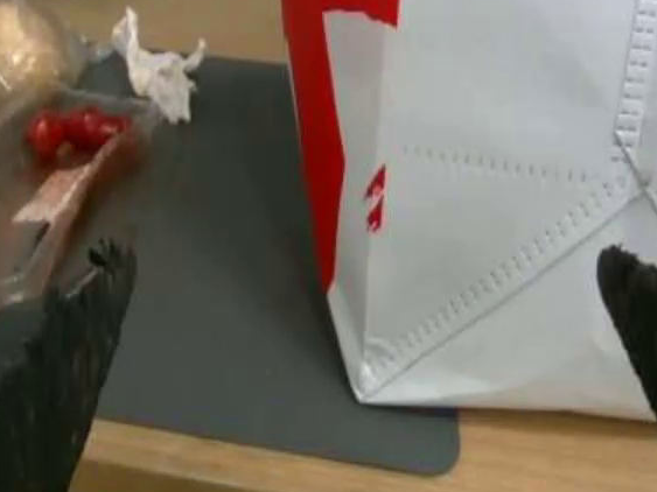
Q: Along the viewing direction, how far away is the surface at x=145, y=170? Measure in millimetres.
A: 410
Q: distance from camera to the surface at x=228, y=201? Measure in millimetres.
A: 389
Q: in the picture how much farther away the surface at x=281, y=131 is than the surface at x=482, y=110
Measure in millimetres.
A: 255
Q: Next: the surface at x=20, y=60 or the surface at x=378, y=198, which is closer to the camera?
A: surface at x=378, y=198
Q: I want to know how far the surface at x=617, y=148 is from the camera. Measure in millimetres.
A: 215
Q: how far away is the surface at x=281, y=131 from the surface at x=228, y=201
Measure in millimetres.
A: 100
